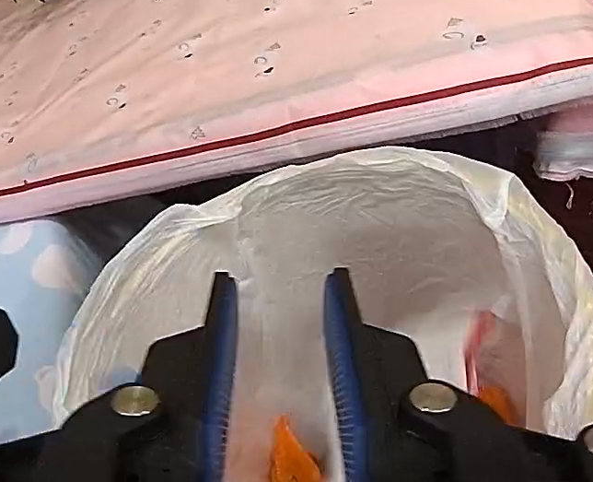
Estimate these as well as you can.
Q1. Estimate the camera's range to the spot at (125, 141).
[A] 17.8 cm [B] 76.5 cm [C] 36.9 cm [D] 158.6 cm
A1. C

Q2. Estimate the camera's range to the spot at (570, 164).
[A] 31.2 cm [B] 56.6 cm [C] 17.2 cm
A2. A

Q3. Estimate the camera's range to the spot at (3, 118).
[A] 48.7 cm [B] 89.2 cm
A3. A

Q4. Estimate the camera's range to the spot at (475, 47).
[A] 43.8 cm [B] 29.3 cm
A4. B

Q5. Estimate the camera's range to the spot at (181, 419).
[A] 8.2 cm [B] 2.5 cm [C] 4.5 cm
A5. A

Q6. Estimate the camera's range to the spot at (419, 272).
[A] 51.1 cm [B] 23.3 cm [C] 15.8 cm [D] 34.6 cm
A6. D

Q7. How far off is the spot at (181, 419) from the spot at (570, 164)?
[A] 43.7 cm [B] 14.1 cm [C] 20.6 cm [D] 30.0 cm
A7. D

